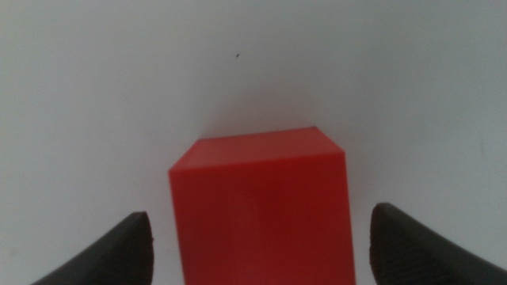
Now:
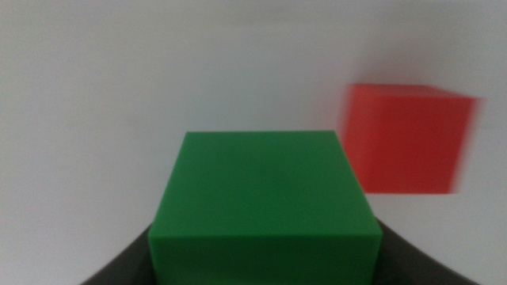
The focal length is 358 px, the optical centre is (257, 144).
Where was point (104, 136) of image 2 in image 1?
out of view
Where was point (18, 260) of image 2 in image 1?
out of view
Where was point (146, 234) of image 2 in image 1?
on the gripper
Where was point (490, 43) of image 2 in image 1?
out of view
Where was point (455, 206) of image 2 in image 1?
out of view
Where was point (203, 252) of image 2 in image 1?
moved
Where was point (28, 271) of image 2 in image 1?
out of view
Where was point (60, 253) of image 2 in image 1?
out of view
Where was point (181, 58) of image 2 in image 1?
out of view
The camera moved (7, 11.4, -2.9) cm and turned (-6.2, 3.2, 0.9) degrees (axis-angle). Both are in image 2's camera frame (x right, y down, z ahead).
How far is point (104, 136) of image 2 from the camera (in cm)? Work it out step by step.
Same point in image 1: out of view, so can't triangulate
Depth ≈ 22.0 cm
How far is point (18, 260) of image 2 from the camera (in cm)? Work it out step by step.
Same point in image 1: out of view, so can't triangulate
Depth ≈ 23.9 cm
